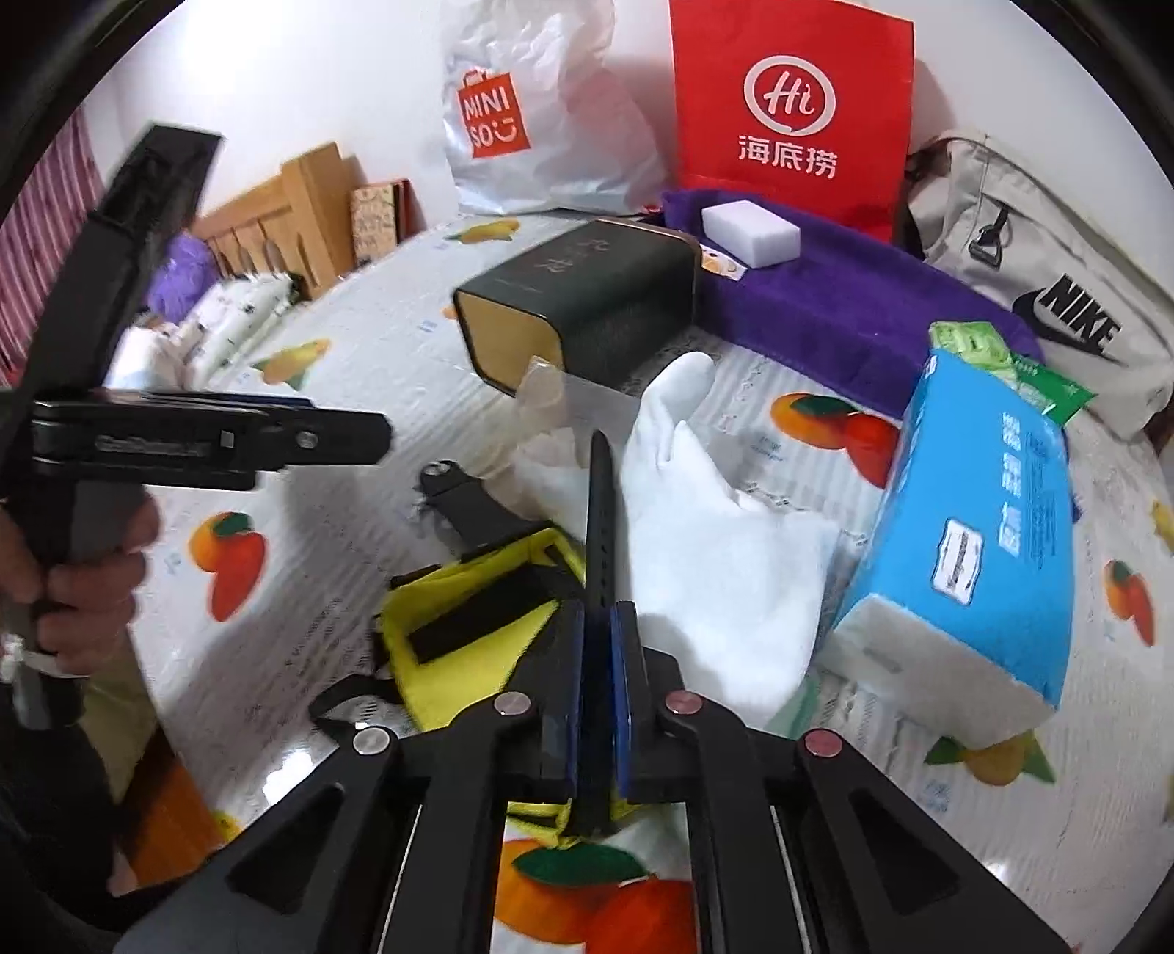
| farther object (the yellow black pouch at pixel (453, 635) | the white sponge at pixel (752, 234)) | the white sponge |
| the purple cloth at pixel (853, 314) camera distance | 27.4 cm |
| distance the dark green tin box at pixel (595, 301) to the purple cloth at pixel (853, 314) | 21.4 cm |
